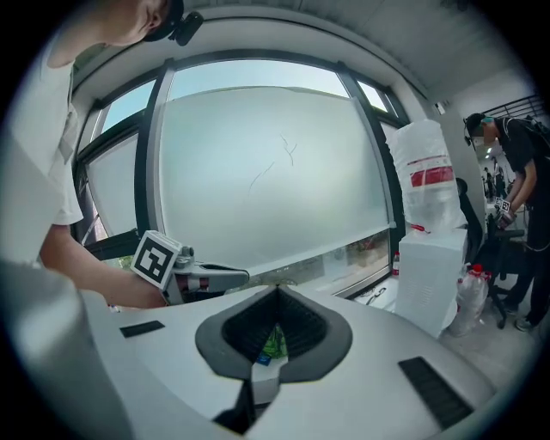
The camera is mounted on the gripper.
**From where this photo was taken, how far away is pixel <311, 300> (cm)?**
7.6

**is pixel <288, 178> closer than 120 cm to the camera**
yep

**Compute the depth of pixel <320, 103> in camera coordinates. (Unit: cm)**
80.8

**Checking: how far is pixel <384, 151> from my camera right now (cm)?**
85.6

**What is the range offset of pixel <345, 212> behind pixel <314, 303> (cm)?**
76.2

